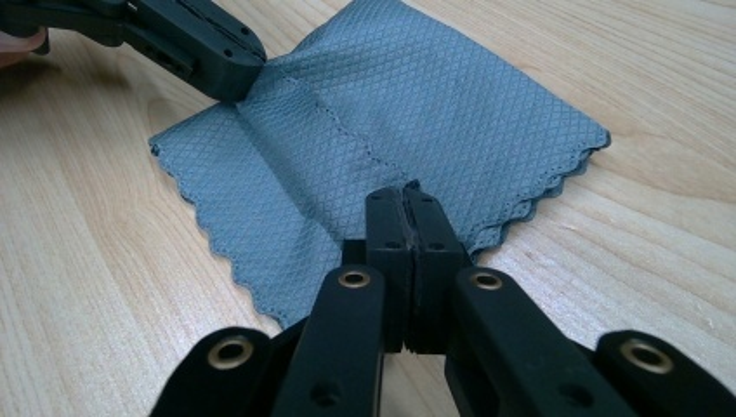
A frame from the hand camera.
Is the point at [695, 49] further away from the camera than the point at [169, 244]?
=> yes
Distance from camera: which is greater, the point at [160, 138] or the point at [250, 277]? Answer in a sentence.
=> That would be the point at [160, 138].
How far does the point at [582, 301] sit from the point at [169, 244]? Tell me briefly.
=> roughly 133 millimeters
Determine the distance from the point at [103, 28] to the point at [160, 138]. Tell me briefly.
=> Around 38 millimeters.
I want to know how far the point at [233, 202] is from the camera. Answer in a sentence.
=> That's 123 millimeters.
